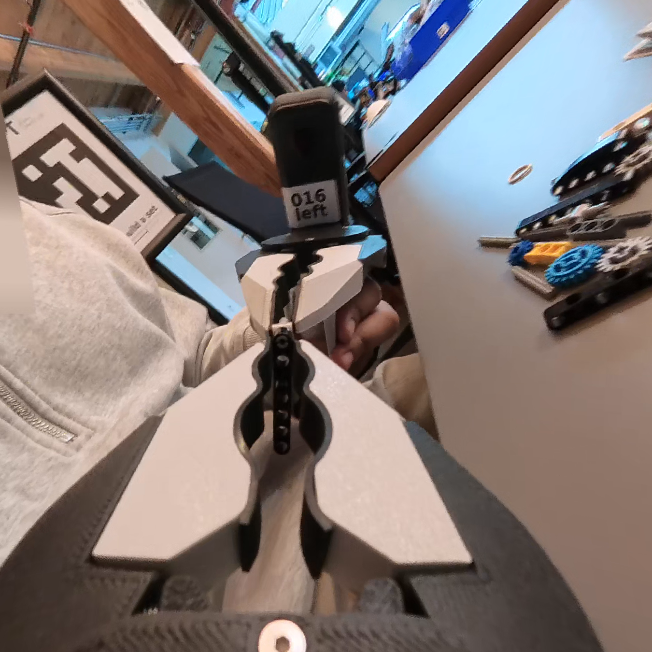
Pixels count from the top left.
Compute the depth of pixel column 412, row 132 in camera coordinates. A rough figure will do.
The depth is 0.75 metres.
When you look at this picture and think about how far things are from the camera, which would you say is nearer, pixel column 564, row 351 or pixel column 64, row 76?
pixel column 564, row 351
Please tell me the depth of pixel column 140, row 138 as seen from the camera. A rough figure will do.
About 5.04 metres from the camera.
Which is the closer of the two, pixel column 245, row 530 or pixel column 52, row 481?
That would be pixel column 245, row 530.
Estimate how far pixel column 64, row 76 lies from pixel column 245, row 530 in the physical scene. A rough figure will do.
Close to 5.03 metres.
So how far away from us is pixel column 456, row 9 in this picture? A rough figure will do.
1.79 metres from the camera.
